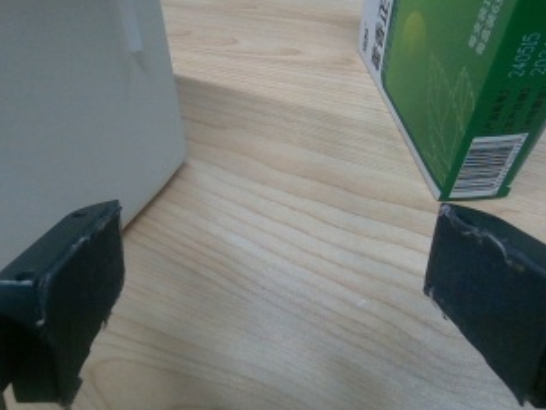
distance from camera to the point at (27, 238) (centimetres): 10.7
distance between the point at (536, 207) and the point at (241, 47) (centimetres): 20.1
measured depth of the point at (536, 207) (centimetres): 16.7
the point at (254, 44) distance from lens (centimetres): 27.6
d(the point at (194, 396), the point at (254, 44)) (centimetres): 23.6
